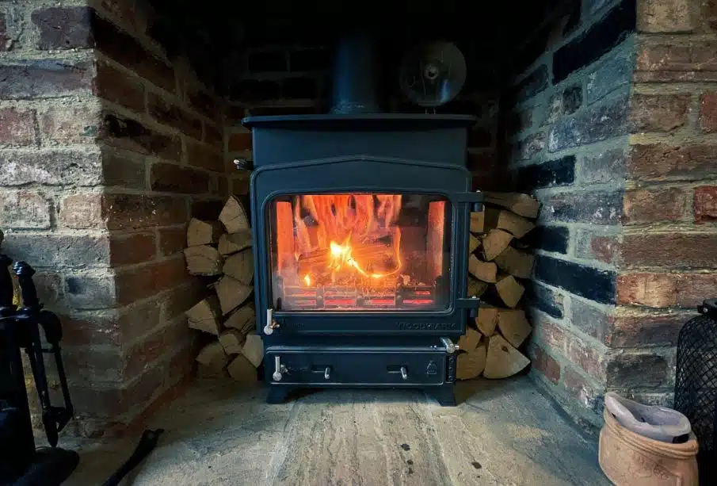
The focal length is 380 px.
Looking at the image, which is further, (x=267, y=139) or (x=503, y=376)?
(x=503, y=376)

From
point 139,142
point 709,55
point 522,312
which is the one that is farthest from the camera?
point 522,312

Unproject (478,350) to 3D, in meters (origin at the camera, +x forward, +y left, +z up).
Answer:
(1.23, -0.39, -0.35)

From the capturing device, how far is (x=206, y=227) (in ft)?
3.98

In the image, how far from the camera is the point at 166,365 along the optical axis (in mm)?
1114

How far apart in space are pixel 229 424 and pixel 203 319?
0.35m

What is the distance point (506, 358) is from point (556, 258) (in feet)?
1.22

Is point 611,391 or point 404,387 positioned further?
point 404,387

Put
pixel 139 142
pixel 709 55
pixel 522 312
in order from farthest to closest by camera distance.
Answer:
pixel 522 312
pixel 139 142
pixel 709 55

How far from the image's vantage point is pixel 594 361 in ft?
2.99

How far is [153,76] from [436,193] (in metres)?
0.86

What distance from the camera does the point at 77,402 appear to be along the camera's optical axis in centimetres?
93

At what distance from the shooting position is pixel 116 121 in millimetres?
910

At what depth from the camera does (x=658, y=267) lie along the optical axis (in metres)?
0.83

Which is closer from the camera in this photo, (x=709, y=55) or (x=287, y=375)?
(x=709, y=55)

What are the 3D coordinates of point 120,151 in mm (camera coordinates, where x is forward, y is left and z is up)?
(927, 585, 226)

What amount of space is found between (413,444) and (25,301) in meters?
0.91

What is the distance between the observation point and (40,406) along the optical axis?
94cm

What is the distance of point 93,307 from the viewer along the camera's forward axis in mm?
901

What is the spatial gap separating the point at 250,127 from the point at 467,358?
0.97 metres

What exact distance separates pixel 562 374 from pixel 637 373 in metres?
0.22

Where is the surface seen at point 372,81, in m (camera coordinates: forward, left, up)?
(1.15, -0.04, 0.50)

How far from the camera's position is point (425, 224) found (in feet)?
3.54
